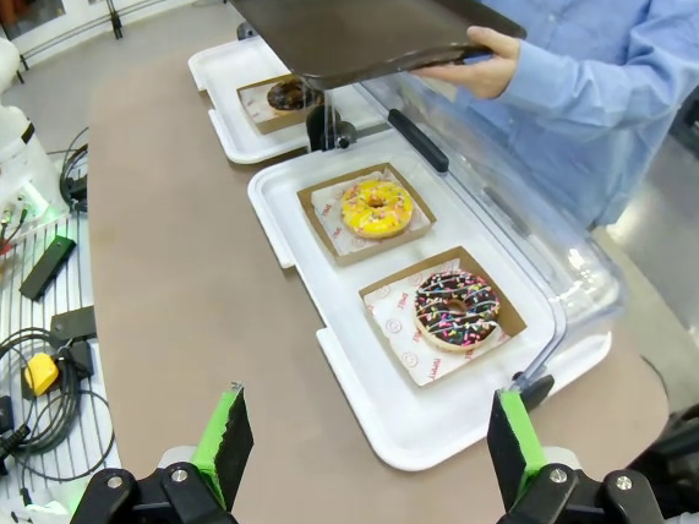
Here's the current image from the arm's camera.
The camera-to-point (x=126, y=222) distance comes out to 612 mm.
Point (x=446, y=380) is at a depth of 444 mm.
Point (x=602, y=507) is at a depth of 79 mm.
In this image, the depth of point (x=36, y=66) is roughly 2929 mm.
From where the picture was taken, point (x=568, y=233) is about 335 mm away.
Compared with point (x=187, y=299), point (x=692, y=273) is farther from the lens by 1078 mm.
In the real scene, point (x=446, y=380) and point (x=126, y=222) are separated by 506 mm, point to point.
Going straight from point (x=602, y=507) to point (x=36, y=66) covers 4385 mm.
